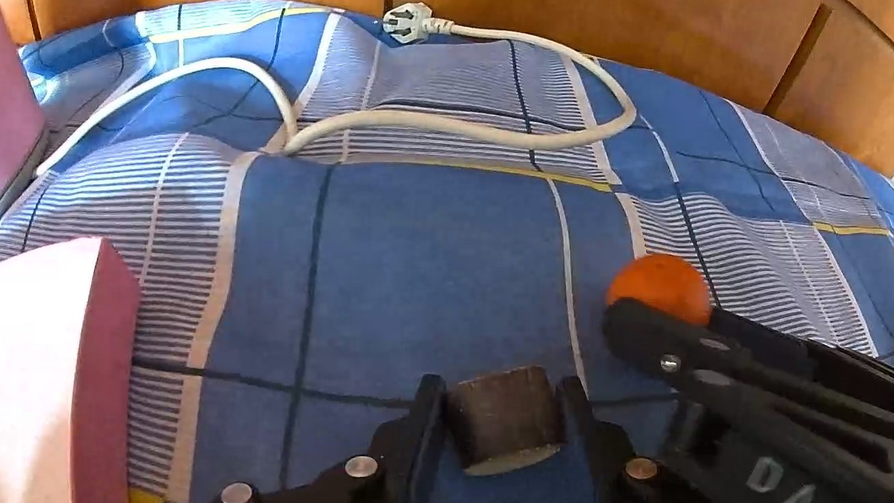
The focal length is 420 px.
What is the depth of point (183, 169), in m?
0.133
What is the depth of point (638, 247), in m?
0.182
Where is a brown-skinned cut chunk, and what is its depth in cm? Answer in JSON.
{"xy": [506, 416], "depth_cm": 10.1}
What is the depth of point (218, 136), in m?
0.154
